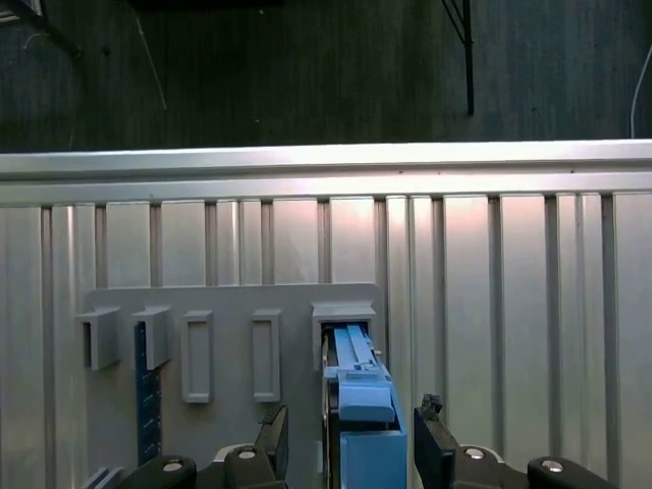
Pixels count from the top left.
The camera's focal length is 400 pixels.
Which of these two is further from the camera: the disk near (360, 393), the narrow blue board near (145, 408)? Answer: the narrow blue board
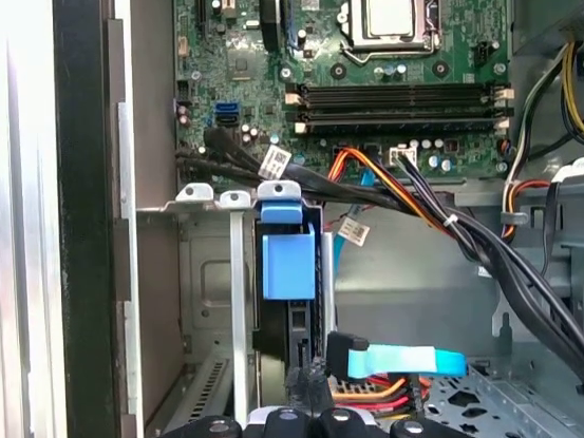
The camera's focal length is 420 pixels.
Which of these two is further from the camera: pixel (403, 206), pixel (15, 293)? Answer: pixel (15, 293)
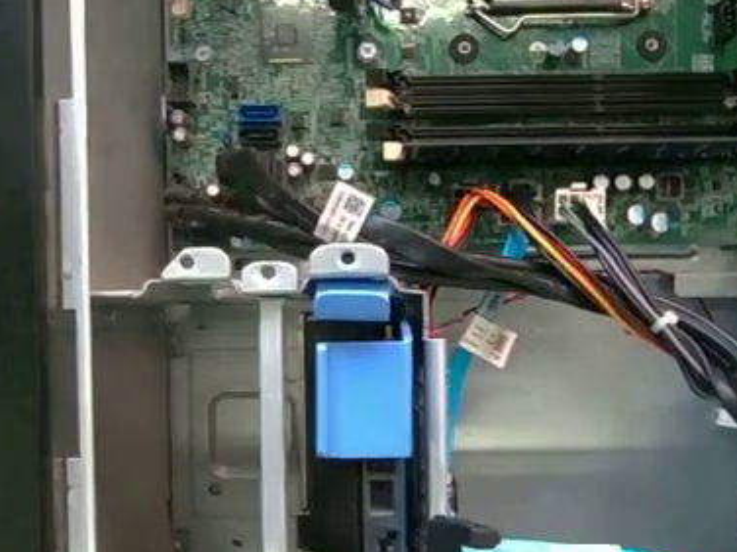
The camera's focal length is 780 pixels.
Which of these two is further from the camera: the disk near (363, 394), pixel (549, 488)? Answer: pixel (549, 488)
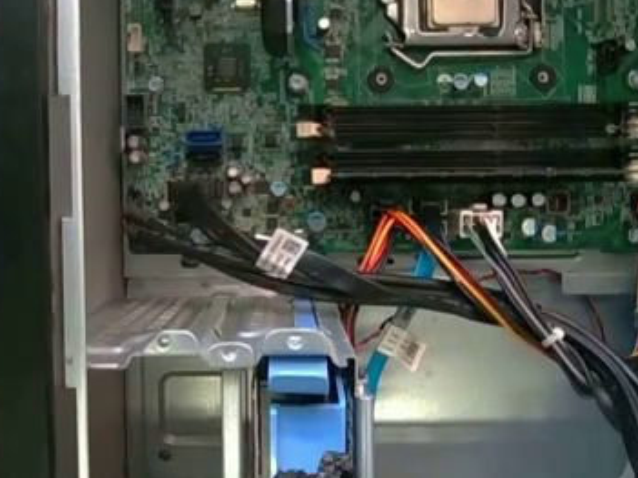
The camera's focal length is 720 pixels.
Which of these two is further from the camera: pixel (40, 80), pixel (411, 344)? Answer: pixel (411, 344)
